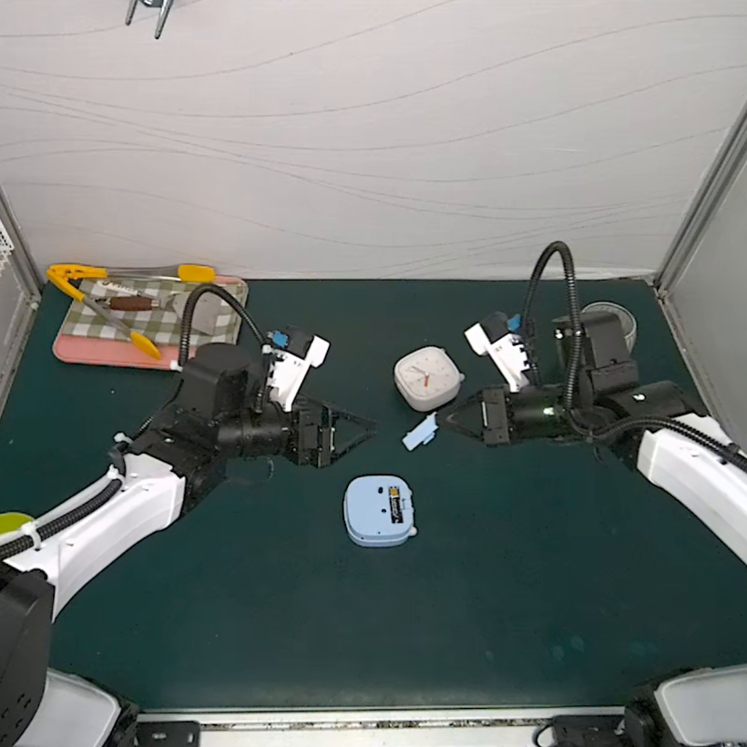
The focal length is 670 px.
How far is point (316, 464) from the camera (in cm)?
71.3
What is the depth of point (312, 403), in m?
0.809
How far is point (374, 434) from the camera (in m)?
0.756
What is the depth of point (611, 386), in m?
0.653
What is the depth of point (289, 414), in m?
0.732
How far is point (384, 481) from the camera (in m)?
0.938
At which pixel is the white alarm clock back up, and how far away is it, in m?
(429, 376), 1.063 m
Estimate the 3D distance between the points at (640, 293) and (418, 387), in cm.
51.9
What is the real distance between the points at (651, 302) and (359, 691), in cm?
86.7
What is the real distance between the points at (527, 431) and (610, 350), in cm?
12.6
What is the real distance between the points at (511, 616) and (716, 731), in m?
0.294
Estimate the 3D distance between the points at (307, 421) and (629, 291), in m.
0.826
